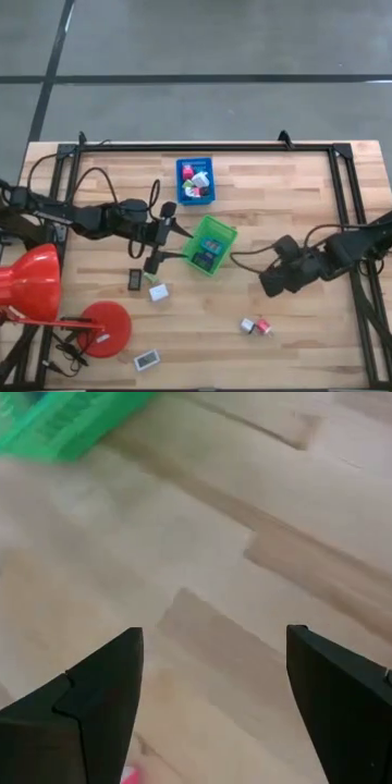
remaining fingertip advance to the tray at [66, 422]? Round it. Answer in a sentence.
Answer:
The approach depth from the fingertips to the tray at [66, 422] is about 0.10 m.
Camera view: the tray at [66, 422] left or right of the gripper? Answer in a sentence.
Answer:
For alignment with the tray at [66, 422], the direction of travel is left.
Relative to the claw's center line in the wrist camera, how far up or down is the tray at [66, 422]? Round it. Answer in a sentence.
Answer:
In the wrist camera image, the vertical offset of the tray at [66, 422] from the gripper's pointing line is 0.07 m up.
